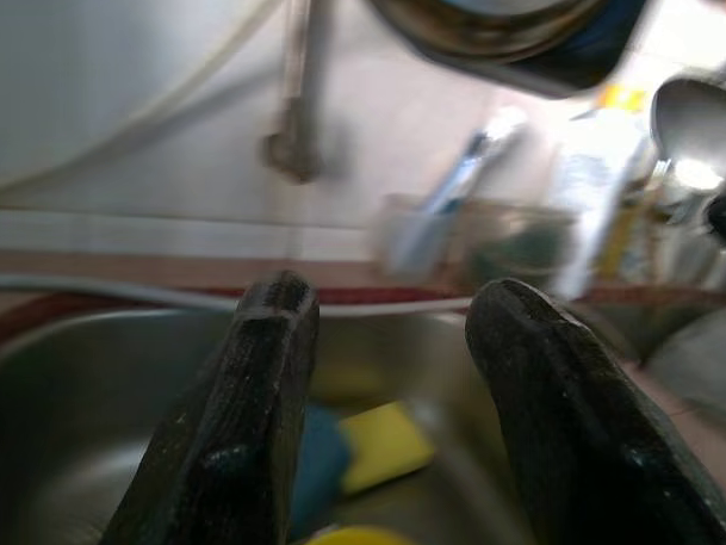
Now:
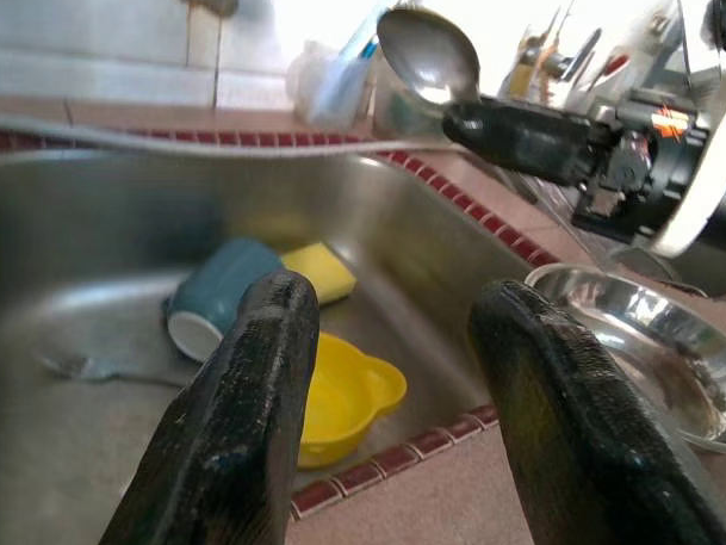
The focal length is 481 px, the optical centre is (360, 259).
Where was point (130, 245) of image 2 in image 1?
hidden
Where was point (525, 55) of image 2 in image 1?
[624, 199]
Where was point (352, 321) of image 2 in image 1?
[426, 502]
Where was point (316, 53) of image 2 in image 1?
[396, 208]
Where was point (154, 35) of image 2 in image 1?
[241, 196]
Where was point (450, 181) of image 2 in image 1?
hidden
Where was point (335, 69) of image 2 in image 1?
[414, 224]
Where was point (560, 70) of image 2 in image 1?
[666, 216]
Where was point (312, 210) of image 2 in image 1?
[387, 367]
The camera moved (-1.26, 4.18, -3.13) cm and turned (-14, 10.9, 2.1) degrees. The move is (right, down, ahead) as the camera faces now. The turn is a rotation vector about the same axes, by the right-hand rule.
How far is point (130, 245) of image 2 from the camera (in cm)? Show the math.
Same point in image 1: hidden, so can't triangulate
Depth by eye ≈ 41.7 cm
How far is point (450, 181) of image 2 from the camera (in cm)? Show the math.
Same point in image 1: hidden, so can't triangulate
Depth by eye ≈ 47.5 cm
